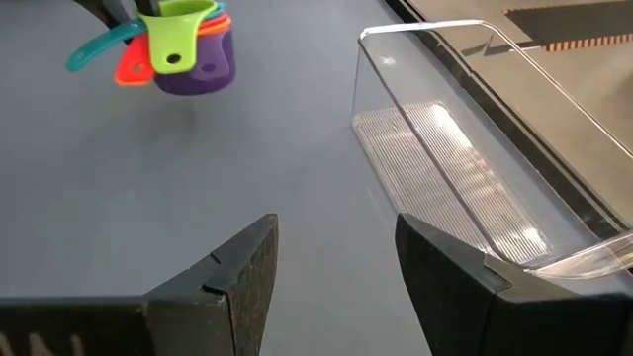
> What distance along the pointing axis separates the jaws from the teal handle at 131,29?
I'd say 6.8 in.
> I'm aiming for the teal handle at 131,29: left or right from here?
I'd say left.
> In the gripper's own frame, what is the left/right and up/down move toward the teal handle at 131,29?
Go 5.9 in left and 3.1 in up.
